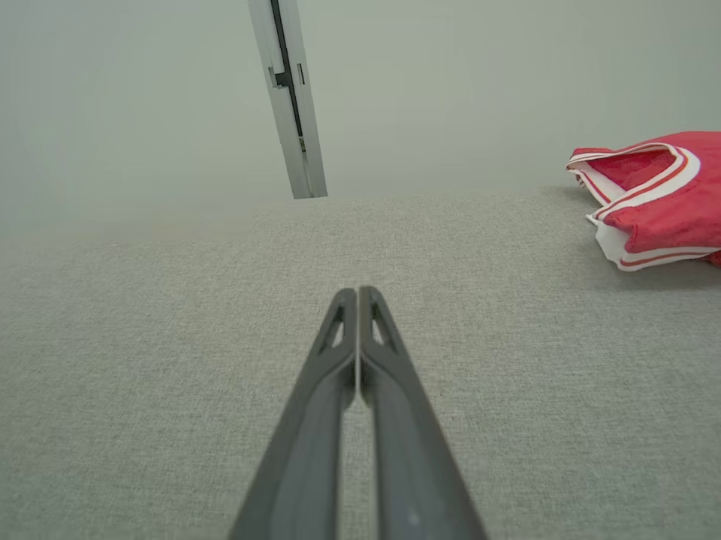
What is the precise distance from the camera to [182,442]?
202mm

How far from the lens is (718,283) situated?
264 millimetres

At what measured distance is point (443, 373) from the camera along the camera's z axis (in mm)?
221

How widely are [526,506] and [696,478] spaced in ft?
0.26

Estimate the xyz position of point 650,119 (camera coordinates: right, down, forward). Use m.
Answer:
(0.534, -0.277, 0.686)

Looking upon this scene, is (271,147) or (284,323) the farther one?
(271,147)

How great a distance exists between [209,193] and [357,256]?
0.61 metres

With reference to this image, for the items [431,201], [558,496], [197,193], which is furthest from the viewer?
[197,193]

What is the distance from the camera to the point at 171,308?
0.29 metres

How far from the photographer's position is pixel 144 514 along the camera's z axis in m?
0.18

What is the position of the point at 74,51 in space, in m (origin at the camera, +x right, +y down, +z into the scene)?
(-0.546, -0.419, 0.657)

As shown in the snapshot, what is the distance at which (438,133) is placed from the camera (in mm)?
719

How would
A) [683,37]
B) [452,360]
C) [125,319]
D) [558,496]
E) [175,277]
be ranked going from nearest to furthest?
1. [558,496]
2. [452,360]
3. [125,319]
4. [175,277]
5. [683,37]

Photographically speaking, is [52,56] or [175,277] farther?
[52,56]

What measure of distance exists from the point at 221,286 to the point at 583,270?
0.29 m

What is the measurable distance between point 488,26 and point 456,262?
52.5 centimetres

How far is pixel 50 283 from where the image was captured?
35.5cm

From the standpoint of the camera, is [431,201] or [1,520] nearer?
[1,520]

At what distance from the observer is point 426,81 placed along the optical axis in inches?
26.31

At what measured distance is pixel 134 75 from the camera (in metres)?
0.68

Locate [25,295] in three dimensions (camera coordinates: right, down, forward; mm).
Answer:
(-331, 25, 341)

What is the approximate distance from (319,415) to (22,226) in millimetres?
1194
